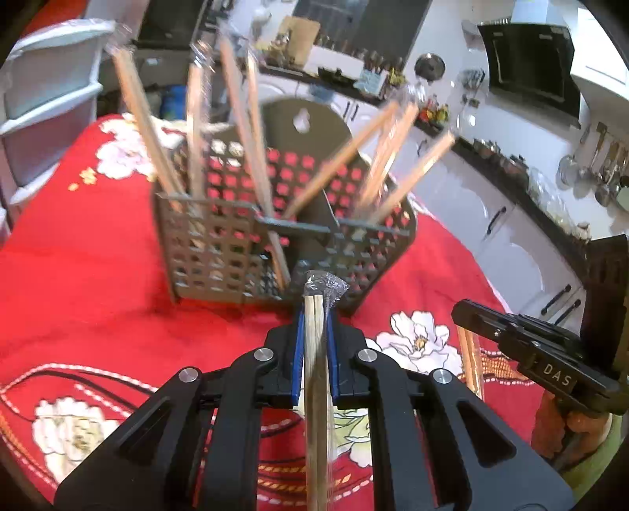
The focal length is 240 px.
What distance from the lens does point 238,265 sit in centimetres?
16.9

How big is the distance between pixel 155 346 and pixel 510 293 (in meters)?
0.913

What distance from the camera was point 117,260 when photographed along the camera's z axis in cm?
17.6

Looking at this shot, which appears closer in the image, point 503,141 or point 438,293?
point 438,293

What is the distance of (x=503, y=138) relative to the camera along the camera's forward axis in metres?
1.148

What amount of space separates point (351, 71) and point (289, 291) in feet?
7.328

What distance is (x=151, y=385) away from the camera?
122 millimetres

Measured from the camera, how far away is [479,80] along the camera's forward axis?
4.289 ft

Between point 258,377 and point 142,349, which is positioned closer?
point 258,377

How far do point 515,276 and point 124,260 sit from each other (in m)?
0.955

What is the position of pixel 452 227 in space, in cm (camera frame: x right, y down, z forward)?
(63.0, -11.0, 97.4)

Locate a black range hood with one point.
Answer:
(531, 67)

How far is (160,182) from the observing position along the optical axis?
0.113 meters

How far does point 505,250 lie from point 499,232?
7.7 cm

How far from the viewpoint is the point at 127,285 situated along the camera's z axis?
166 mm

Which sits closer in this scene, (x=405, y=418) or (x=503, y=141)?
(x=405, y=418)

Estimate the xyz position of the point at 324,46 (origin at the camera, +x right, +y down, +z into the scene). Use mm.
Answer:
(91, -1815, 1576)

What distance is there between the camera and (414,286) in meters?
0.286
